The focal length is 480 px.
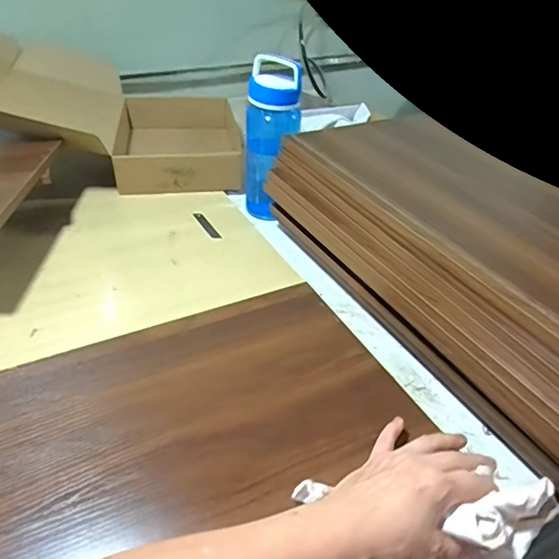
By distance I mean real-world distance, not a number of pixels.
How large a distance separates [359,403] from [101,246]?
56.3cm

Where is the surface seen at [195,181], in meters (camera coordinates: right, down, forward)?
(-0.179, -0.209, 1.019)

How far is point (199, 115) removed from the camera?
1259 millimetres

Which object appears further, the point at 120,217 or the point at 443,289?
the point at 120,217

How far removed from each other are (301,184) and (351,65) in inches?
42.04

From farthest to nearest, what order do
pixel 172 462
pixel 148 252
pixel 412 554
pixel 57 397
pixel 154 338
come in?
pixel 148 252, pixel 154 338, pixel 57 397, pixel 172 462, pixel 412 554

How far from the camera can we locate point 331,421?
0.46m

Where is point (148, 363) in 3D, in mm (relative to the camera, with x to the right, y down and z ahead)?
(-141, 91, 516)

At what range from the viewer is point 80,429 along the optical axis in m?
0.44

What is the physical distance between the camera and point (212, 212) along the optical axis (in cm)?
95.2

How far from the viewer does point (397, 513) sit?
0.33 m

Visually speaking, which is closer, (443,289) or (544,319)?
(544,319)

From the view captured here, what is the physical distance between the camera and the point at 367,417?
0.47 meters

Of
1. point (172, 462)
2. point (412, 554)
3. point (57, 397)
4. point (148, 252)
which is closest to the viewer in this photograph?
point (412, 554)

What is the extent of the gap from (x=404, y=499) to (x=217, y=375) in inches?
9.17

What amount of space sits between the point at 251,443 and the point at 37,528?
182 millimetres

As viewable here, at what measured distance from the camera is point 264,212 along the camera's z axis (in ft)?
3.21

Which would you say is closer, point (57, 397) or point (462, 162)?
point (57, 397)

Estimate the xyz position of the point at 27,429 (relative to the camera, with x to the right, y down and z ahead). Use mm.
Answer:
(-232, 138, 439)

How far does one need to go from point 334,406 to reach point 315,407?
0.060 ft

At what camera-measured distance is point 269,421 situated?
463mm

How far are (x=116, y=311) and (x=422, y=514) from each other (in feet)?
1.70

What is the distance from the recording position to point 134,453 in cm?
42.9
